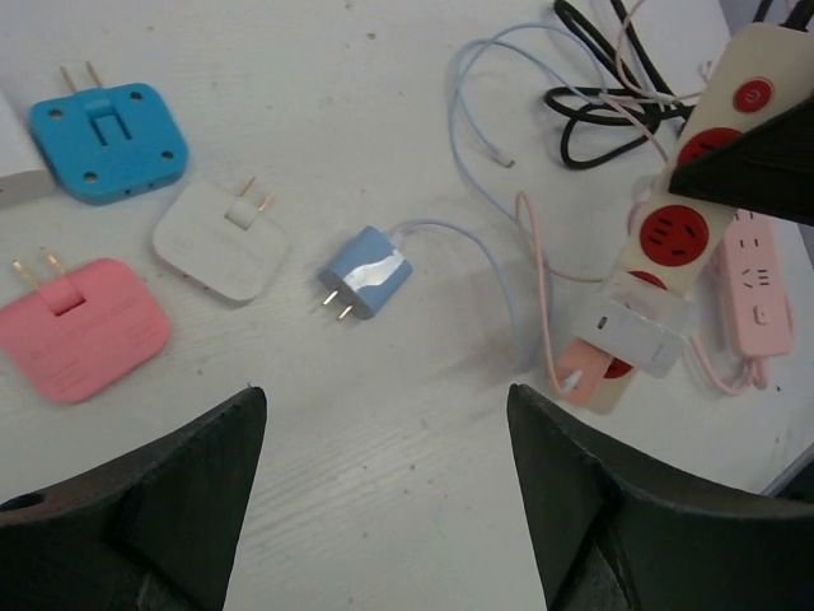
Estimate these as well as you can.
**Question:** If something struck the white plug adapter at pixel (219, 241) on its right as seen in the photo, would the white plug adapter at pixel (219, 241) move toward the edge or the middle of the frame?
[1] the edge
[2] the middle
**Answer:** [1] the edge

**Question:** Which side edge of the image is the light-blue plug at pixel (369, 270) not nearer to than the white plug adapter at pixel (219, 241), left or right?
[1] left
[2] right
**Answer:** [1] left

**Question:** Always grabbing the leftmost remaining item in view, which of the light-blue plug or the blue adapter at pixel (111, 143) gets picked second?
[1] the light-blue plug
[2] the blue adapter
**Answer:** [1] the light-blue plug

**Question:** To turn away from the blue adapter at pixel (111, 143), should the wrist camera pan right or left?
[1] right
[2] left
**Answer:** [1] right

